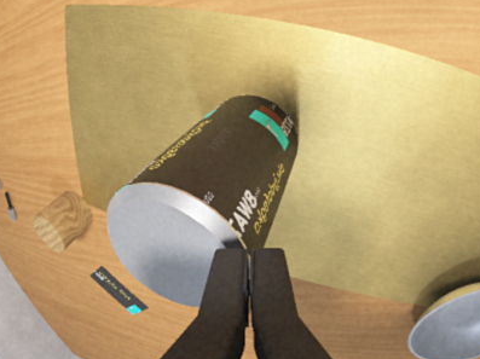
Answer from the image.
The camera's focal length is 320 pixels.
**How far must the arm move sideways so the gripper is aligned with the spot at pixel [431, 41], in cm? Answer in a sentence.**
The lateral shift required before the jaws line up with the spot at pixel [431, 41] is 10.6 cm to the right.

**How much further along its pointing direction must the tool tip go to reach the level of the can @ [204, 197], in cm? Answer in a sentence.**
Measured along the approach axis, the fingertips are short of the can @ [204, 197] by 1.6 cm.

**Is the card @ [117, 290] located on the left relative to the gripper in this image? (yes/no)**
Yes.

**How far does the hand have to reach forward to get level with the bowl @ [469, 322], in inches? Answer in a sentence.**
Depth-wise, along the approach, the bowl @ [469, 322] lies in front of the fingers by 2.9 in.

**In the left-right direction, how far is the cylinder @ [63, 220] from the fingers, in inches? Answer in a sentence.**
The sideways correction needed to align the end effector with the cylinder @ [63, 220] is 7.6 in to the left.

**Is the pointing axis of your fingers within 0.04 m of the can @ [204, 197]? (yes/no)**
Yes.

